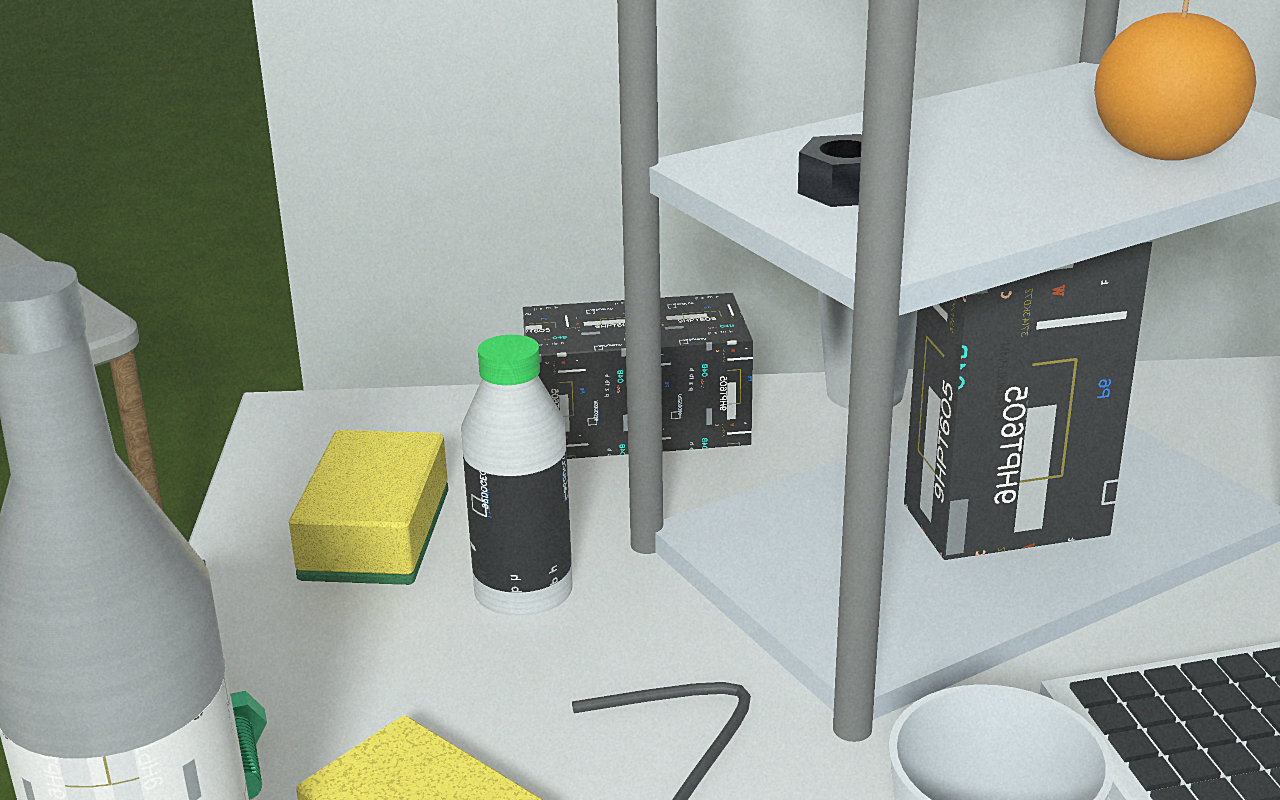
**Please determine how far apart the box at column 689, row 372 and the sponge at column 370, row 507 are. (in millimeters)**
about 213 mm

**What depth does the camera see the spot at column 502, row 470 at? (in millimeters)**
about 795 mm

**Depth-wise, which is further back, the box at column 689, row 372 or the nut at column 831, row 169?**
the box

